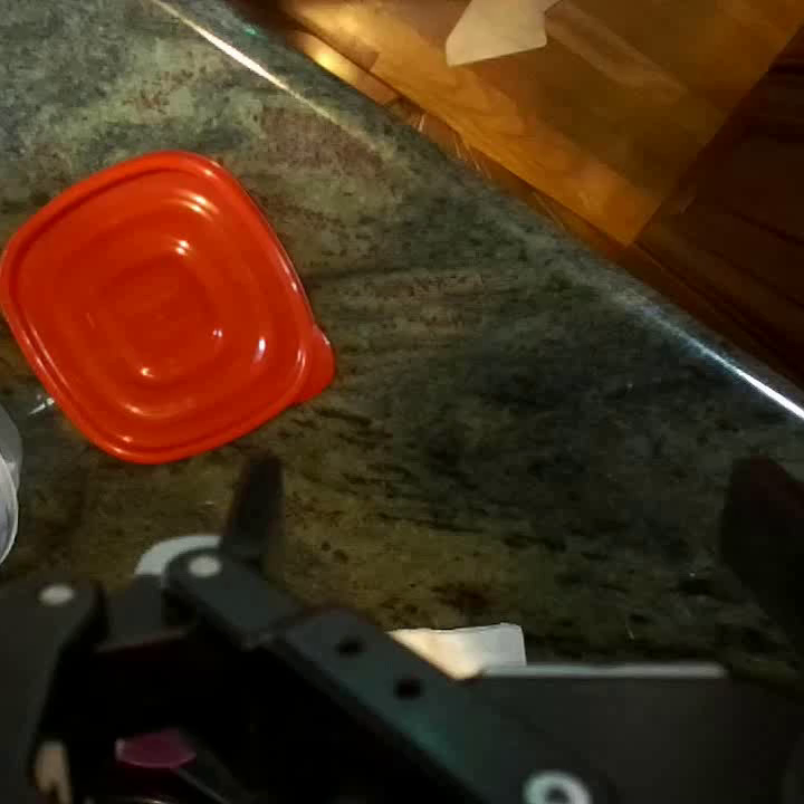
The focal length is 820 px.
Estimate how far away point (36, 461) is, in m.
0.499
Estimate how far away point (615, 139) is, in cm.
127.3
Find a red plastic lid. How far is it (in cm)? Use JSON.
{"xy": [161, 312], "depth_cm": 45.0}
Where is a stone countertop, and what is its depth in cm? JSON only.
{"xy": [507, 369], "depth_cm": 44.5}
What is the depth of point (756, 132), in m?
1.027
